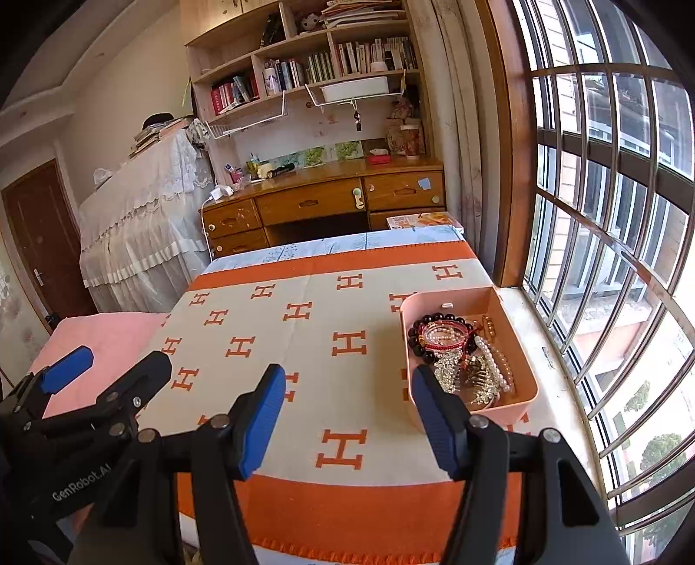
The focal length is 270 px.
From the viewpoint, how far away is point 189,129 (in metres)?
1.047

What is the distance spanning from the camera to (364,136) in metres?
1.343

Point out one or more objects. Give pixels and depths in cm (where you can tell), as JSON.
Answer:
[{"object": "dark bead bracelet", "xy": [418, 343]}, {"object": "pearl strand", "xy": [493, 365]}, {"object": "pink tray", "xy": [528, 391], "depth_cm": 21.0}, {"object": "silver rhinestone comb", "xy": [448, 376], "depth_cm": 24.6}, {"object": "barred window", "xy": [608, 217]}, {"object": "red bracelet", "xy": [443, 348]}]

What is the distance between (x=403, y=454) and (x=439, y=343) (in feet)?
0.483

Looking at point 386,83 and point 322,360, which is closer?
point 322,360

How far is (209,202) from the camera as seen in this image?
118.6cm

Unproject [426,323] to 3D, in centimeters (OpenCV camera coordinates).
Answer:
(10.5, 3.1, 34.4)

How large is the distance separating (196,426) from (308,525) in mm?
196

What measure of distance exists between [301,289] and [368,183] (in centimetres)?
72.7

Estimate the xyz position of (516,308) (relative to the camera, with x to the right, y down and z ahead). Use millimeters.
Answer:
(608, 31, 822)

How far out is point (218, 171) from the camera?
4.216ft

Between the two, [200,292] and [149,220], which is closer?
[200,292]

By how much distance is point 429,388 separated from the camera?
9.5 centimetres

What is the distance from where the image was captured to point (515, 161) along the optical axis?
0.629 metres

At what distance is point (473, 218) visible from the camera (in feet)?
3.313

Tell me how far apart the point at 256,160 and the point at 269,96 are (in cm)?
48.2

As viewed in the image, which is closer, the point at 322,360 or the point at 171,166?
the point at 322,360

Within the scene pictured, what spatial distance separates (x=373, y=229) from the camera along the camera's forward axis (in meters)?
1.142
